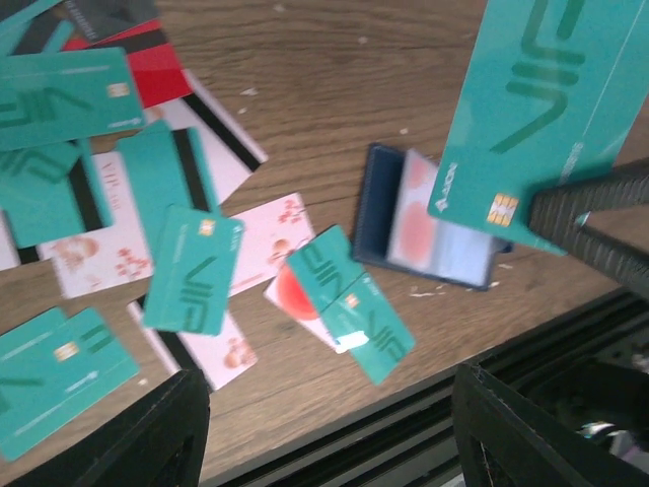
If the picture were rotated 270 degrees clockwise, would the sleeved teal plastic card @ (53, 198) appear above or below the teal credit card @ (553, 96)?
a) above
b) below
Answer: b) below
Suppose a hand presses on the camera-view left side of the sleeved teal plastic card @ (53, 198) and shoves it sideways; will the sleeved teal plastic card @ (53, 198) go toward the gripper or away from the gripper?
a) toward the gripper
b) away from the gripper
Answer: a) toward the gripper
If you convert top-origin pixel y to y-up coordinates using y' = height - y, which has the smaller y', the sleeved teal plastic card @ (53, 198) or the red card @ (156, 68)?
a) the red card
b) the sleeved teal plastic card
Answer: b) the sleeved teal plastic card
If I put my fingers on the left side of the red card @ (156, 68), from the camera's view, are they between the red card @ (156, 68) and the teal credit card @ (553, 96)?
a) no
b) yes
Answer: a) no
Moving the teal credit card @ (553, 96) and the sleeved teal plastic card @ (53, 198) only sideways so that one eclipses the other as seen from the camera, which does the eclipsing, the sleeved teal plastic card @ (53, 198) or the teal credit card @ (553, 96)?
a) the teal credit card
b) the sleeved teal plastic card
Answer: a) the teal credit card
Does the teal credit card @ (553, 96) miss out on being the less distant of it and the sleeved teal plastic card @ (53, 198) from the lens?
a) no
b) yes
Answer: a) no
